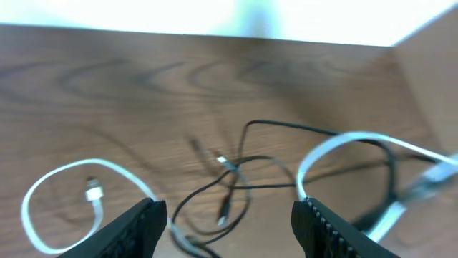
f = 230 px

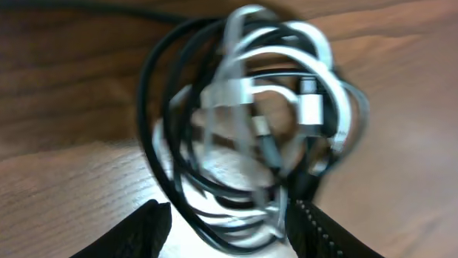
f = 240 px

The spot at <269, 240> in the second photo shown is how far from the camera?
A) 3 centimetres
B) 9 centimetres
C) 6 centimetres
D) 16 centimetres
D
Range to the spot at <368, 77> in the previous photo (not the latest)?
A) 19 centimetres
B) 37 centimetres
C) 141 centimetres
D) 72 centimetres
D
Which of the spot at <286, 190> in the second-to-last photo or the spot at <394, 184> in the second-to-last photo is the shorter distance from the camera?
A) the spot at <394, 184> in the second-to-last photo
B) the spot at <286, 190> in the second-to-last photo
B
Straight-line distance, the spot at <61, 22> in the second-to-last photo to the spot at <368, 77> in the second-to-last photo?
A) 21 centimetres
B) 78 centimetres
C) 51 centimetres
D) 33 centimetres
B
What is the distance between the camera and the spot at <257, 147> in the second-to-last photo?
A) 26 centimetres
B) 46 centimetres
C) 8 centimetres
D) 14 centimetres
B
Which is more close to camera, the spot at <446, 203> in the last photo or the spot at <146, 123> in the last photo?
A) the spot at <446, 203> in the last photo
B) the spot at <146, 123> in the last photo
B
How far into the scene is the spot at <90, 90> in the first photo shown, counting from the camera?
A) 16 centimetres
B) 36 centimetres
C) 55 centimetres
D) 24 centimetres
B
